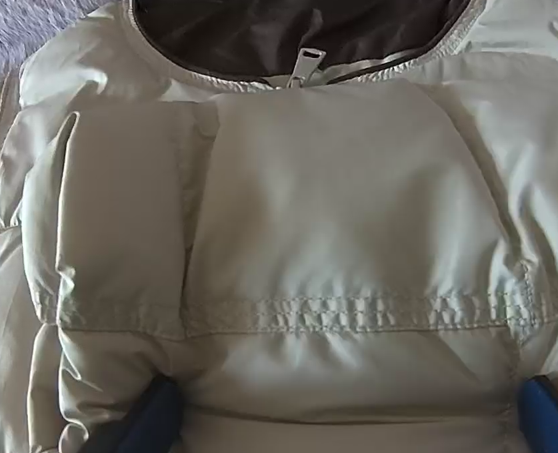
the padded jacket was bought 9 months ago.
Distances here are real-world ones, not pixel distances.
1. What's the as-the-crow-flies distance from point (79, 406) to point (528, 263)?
approximately 116 mm
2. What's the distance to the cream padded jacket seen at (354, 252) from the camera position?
approximately 96 mm
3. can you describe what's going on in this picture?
a shiny cream padded garment fills most of the view, with a dark lining and a zip pull showing at the top. two blue and black gripper fingers reach in from the bottom corners. a bit of fuzzy, greyish-purple fabric shows in the top left corner.
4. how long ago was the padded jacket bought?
9 months ago
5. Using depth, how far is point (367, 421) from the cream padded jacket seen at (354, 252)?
approximately 42 mm
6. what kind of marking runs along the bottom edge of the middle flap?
there are rows of stitching with a puckered, wrinkled look.
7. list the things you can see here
a padded jacket, a zip pull, fuzzy fabric, two gripper fingers
